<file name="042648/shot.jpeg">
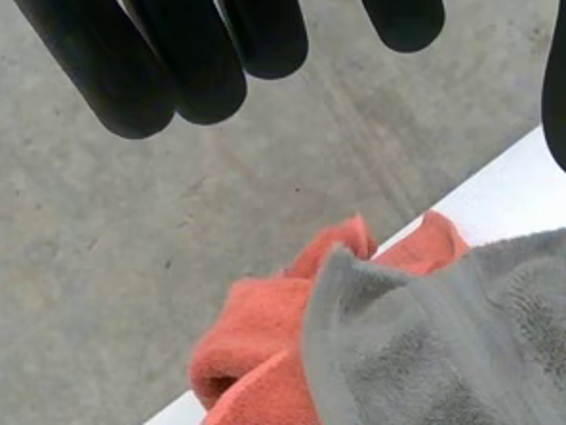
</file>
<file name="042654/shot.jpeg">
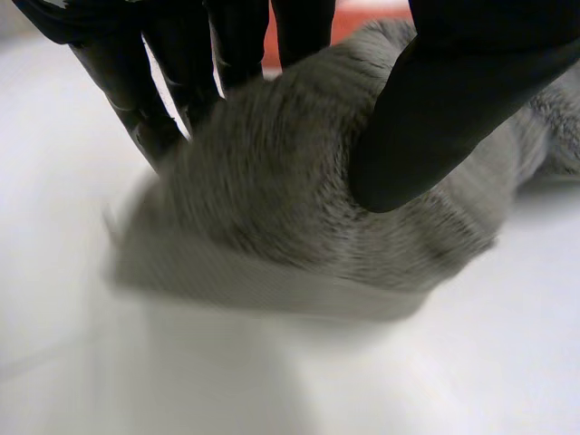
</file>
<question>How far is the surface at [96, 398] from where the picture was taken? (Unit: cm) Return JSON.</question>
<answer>{"value_cm": 18.2}</answer>
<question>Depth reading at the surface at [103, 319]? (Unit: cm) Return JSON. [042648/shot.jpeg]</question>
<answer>{"value_cm": 65.5}</answer>
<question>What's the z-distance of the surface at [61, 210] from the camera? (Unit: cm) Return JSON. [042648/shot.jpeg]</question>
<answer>{"value_cm": 63.9}</answer>
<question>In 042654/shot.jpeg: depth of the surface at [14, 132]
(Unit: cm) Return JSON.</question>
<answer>{"value_cm": 35.9}</answer>
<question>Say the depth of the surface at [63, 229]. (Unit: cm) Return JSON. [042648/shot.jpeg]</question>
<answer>{"value_cm": 64.1}</answer>
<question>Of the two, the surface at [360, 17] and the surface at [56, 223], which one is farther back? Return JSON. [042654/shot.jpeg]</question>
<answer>{"value": "surface at [360, 17]"}</answer>
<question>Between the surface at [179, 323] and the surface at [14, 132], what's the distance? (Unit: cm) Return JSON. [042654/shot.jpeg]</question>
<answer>{"value_cm": 30.7}</answer>
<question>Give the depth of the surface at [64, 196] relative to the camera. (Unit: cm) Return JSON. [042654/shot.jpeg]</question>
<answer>{"value_cm": 28.4}</answer>
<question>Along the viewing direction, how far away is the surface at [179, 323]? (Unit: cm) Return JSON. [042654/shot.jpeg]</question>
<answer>{"value_cm": 20.1}</answer>
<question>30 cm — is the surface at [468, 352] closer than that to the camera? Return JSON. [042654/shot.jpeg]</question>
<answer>{"value": true}</answer>
